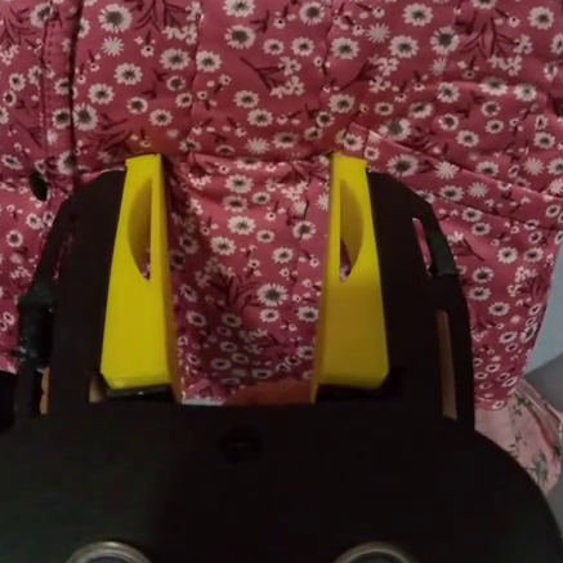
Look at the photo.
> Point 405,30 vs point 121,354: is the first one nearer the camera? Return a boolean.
False
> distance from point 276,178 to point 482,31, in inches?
4.2 inches
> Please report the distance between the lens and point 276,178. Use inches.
5.8 inches
